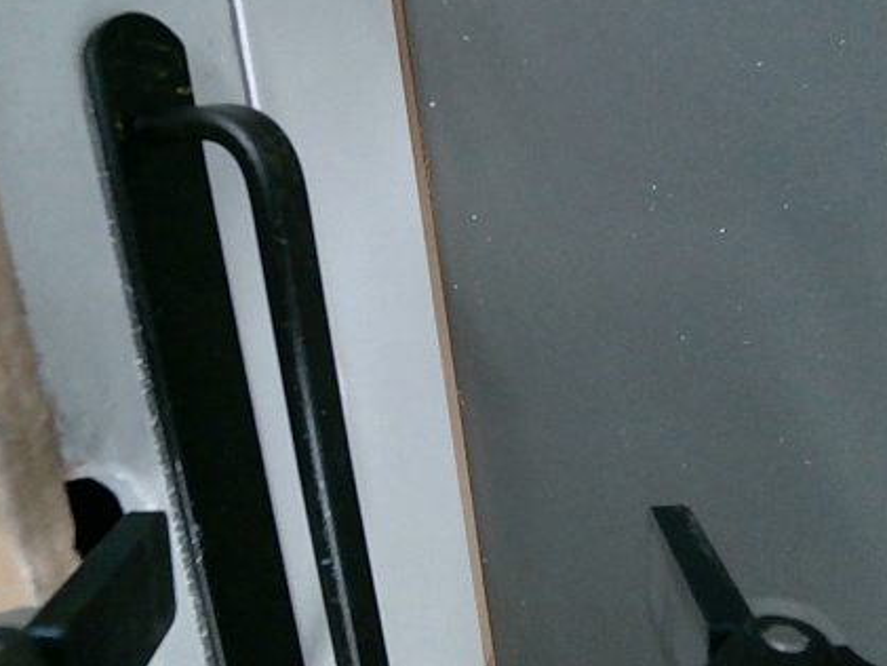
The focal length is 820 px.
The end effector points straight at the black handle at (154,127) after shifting 53 mm to the left and 88 mm up.
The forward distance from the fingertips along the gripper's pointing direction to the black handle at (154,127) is 11 mm.
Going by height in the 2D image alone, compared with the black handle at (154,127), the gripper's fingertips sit lower.
